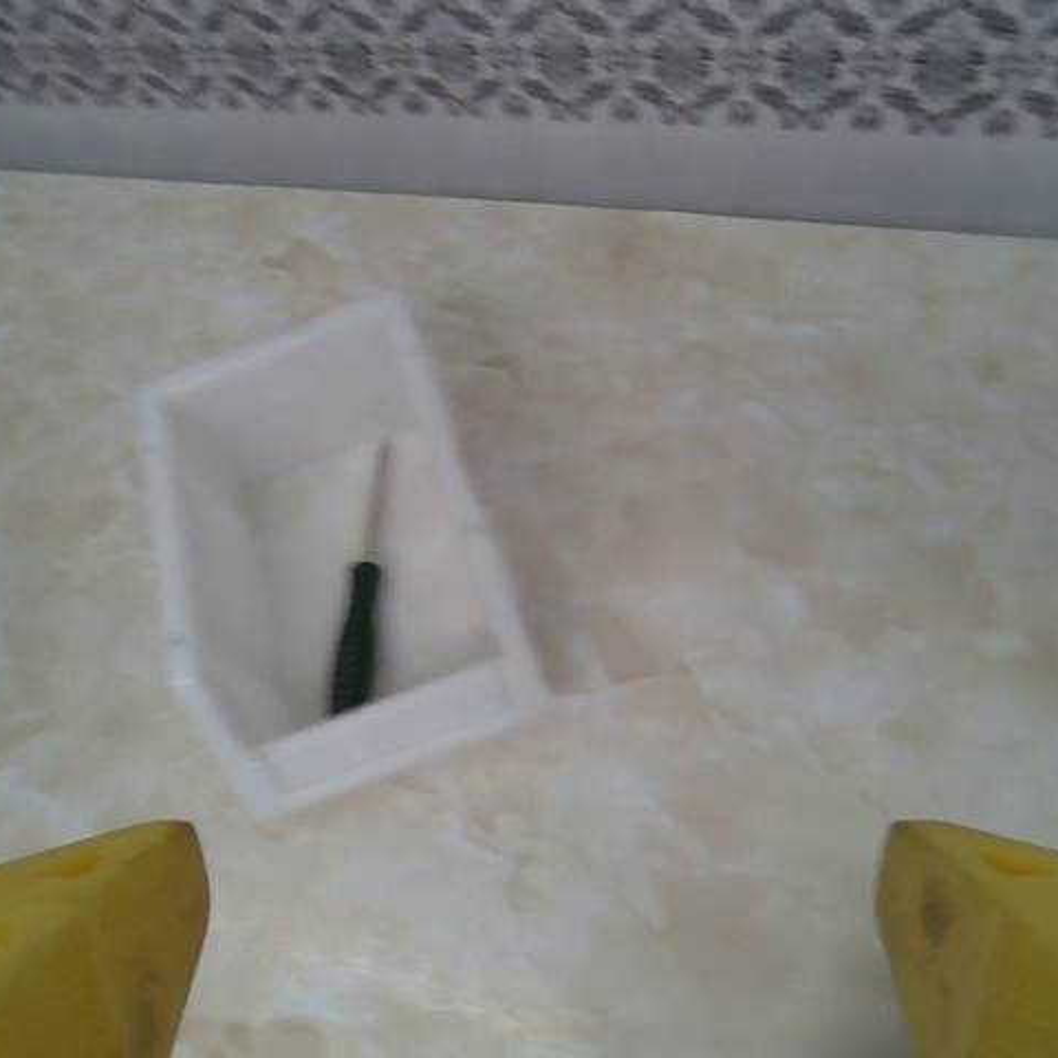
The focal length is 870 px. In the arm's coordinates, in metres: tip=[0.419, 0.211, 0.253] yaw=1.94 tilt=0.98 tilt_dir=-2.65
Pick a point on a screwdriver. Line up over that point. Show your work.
Screwdriver: at (355, 629)
Going straight down, the gripper lands at: (667, 979)
Gap right in the picture ≈ -0.119 m
Gap up in the picture ≈ 0.134 m
Picture right, in the arm's axes = (cos(yaw), sin(yaw)) = (cos(1.94), sin(1.94)) = (-0.361, 0.933)
Picture up, in the arm's axes = (-sin(yaw), cos(yaw)) = (-0.933, -0.361)
Move = gap right * picture right + gap up * picture up = -0.119 * (-0.361, 0.933) + 0.134 * (-0.933, -0.361) = (-0.082, -0.159) m
Target = tip + move = (0.419, 0.211) + (-0.082, -0.159) = (0.337, 0.052) m
Distance to move = sqrt((-0.082)^2 + (-0.159)^2) = 0.179 m
Lined up to begin with (within 0.02 m)? 0.179 >= 0.02, so no
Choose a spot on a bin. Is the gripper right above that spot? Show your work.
Bin: at (199, 571)
Going straight down, the gripper lands at: (667, 979)
Gap right in the picture ≈ -0.166 m
Gap up in the picture ≈ 0.140 m
Picture right, in the arm's axes = (cos(yaw), sin(yaw)) = (cos(1.94), sin(1.94)) = (-0.361, 0.933)
Picture up, in the arm's axes = (-sin(yaw), cos(yaw)) = (-0.933, -0.361)
Move = gap right * picture right + gap up * picture up = -0.166 * (-0.361, 0.933) + 0.140 * (-0.933, -0.361) = (-0.071, -0.205) m
Target = tip + move = (0.419, 0.211) + (-0.071, -0.205) = (0.348, 0.006) m
Distance to move = sqrt((-0.071)^2 + (-0.205)^2) = 0.217 m
Lined up (within 0.02 m)? 0.217 >= 0.02, so no
